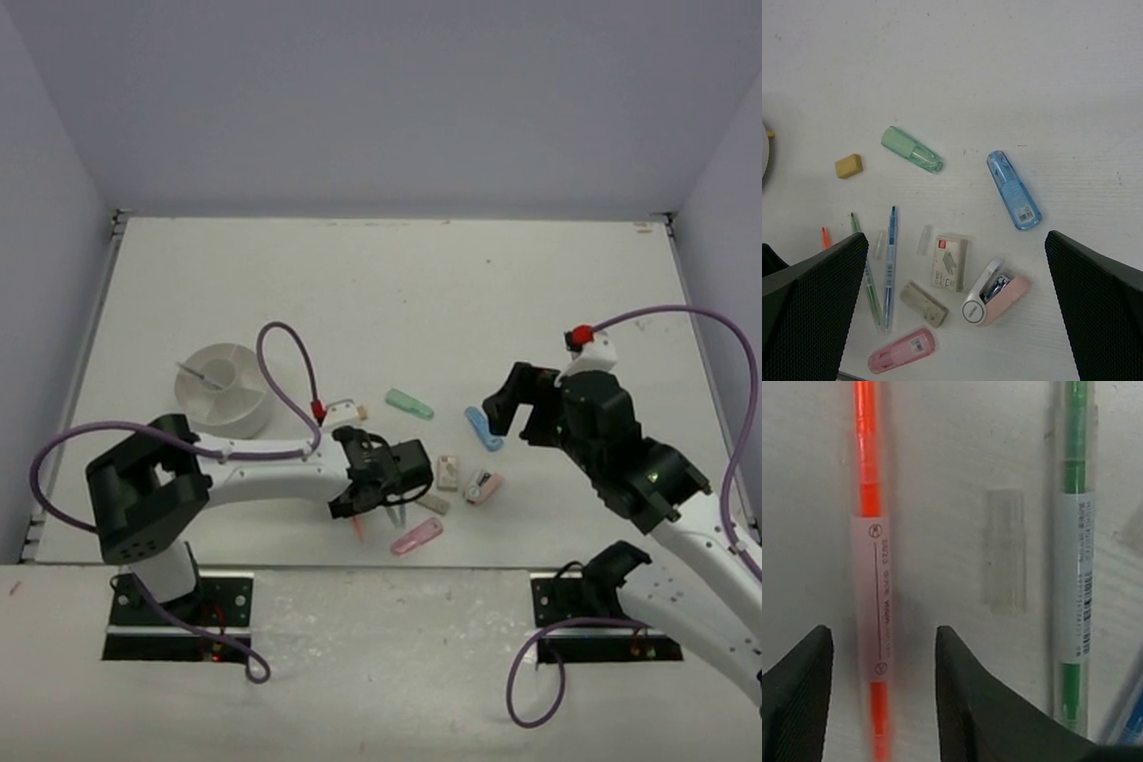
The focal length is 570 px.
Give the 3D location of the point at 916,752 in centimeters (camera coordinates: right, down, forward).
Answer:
(-1.2, 5.7, 17.7)

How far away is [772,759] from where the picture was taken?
8.2cm

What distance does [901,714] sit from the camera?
0.172 metres

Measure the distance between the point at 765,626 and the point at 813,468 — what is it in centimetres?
4.9

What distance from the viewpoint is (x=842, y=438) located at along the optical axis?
14.2 centimetres

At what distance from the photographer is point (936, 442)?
0.144 meters

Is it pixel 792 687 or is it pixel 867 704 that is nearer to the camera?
pixel 792 687

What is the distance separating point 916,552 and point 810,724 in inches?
2.29

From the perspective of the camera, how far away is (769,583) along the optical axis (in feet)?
0.509

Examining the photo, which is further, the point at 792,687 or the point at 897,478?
the point at 897,478

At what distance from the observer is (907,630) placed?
16.2 cm

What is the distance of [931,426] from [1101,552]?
0.187 ft

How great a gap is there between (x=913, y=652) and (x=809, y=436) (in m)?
0.067

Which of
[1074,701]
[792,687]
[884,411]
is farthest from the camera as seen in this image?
[1074,701]

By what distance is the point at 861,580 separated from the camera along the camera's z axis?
0.505 ft

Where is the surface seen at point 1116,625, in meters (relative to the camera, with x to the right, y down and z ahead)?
(0.046, 0.015, 0.164)

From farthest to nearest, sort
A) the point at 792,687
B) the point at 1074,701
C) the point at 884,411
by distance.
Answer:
the point at 1074,701 → the point at 884,411 → the point at 792,687

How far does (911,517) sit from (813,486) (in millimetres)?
27

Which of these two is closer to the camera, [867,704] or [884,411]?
[884,411]

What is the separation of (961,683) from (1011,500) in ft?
0.206

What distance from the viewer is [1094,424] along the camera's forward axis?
143 millimetres

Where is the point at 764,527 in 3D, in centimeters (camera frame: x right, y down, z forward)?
(-5.1, -1.2, 15.0)

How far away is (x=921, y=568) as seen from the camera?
0.511 ft
